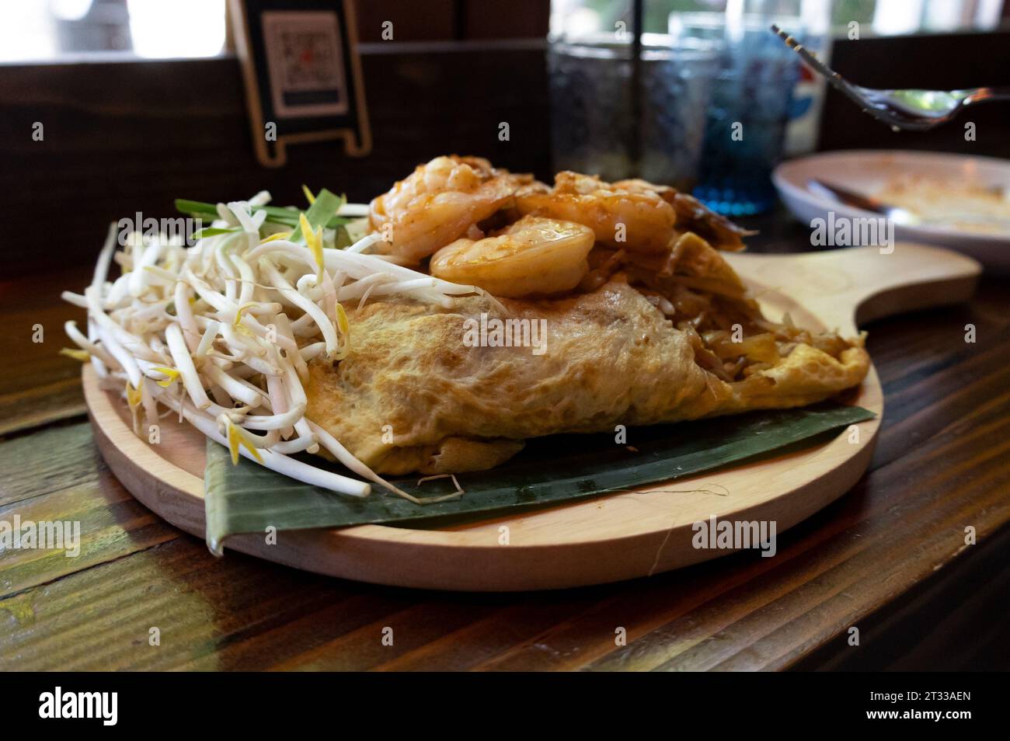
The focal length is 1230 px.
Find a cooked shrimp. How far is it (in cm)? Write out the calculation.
Position in the image: (519, 259)
Edge pixels: (430, 269), (592, 246)
Apparent span = √((592 - 430)² + (269 - 246)²) = 164 px
True span ≈ 5.2 cm
Distance = focal length · true span / apparent span = 1230 · 5.2 / 164 = 39.0 cm
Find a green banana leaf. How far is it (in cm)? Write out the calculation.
Position in the image: (517, 478)
Edge pixels: (209, 513), (871, 417)
Apparent span = √((871 - 209)² + (513 - 417)²) = 669 px
True span ≈ 20.3 cm
Distance = focal length · true span / apparent span = 1230 · 20.3 / 669 = 37.3 cm
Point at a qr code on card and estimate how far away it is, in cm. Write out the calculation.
Position in the image: (305, 64)
Edge pixels: (293, 11), (316, 115)
Apparent span = √((316 - 293)² + (115 - 11)²) = 107 px
True span ≈ 5.4 cm
Distance = focal length · true span / apparent span = 1230 · 5.4 / 107 = 62.1 cm
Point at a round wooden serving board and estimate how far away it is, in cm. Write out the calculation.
Position in the image: (586, 522)
Edge pixels: (193, 534), (969, 292)
Apparent span = √((969 - 193)² + (534 - 292)²) = 813 px
True span ≈ 24.0 cm
Distance = focal length · true span / apparent span = 1230 · 24.0 / 813 = 36.3 cm
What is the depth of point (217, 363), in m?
0.399
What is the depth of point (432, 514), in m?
0.349
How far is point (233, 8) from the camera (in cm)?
60.1
